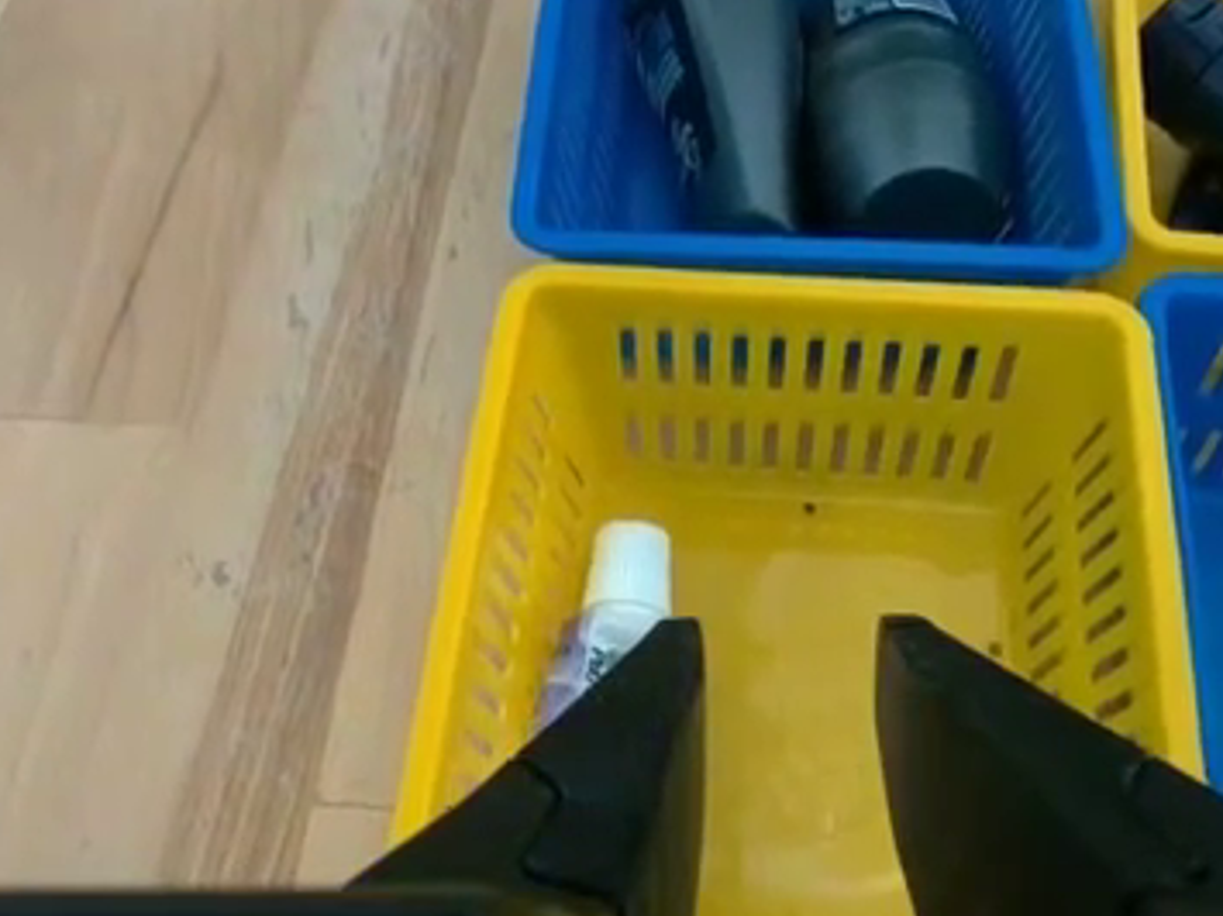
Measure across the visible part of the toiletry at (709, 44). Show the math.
True span ≈ 3.9 cm
Edges: (632, 44), (797, 44)
Span in pixels = 797 − 632 = 165 px
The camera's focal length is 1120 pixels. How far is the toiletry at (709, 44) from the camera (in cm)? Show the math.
Distance from the camera = focal length × true span / span in pixels = 1120 × 3.9 / 165 = 26.5 cm
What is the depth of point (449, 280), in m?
0.27
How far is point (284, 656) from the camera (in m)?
0.23
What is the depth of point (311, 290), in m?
0.27
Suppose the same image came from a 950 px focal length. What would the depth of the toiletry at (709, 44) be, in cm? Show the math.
Distance from the camera = focal length × true span / span in pixels = 950 × 3.9 / 165 = 22.5 cm
